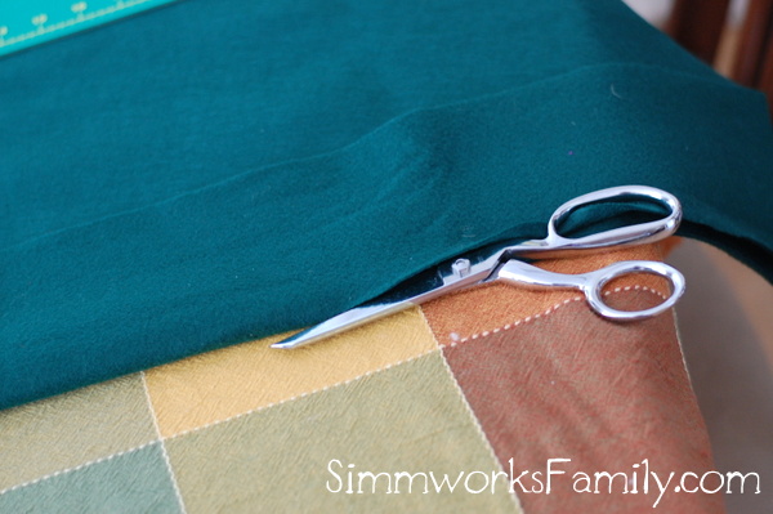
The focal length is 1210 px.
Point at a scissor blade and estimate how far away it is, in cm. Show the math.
Position in the image: (400, 298)
Edges: (271, 347), (497, 257)
Size in pixels = √((497 − 271)² + (347 − 257)²) = 243 px
Real size ≈ 11.7 cm
Depth = focal length × real size / size in pixels = 1210 × 11.7 / 243 = 58.3 cm
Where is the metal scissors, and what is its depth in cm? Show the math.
Position in the image: (531, 275)
Edges: (272, 344), (678, 224)
Size in pixels = √((678 − 272)² + (344 − 224)²) = 423 px
Real size ≈ 20.3 cm
Depth = focal length × real size / size in pixels = 1210 × 20.3 / 423 = 58.1 cm
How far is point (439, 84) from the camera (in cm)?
69.1
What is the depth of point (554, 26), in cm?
71.8
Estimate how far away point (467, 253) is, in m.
0.588
